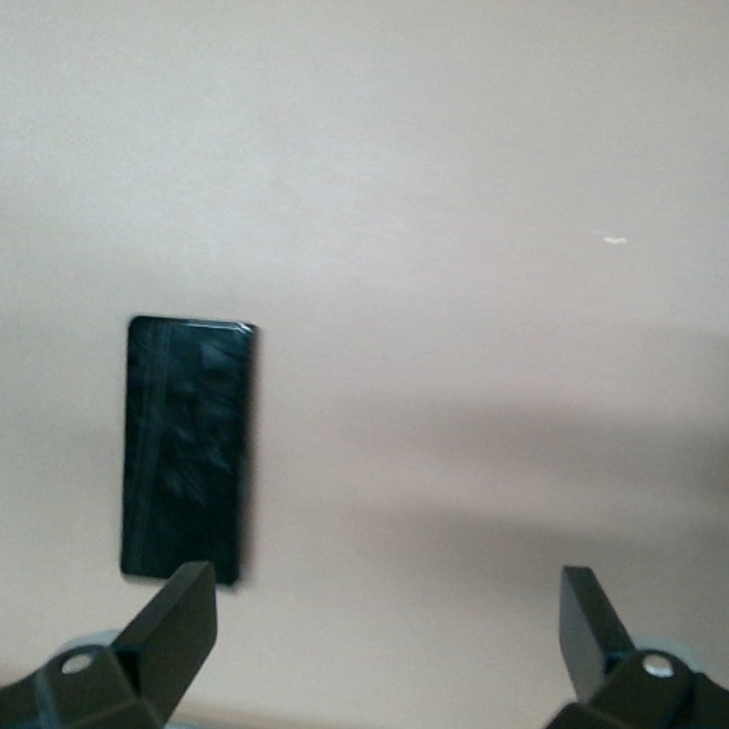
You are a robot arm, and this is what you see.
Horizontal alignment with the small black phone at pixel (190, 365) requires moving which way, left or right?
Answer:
Easy: left.
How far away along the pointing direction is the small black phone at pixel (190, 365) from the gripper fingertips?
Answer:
0.181 meters in the pointing direction.
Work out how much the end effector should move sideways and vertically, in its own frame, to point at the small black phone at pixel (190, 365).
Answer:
You'd move 0.127 meters to the left and 0.040 meters up.
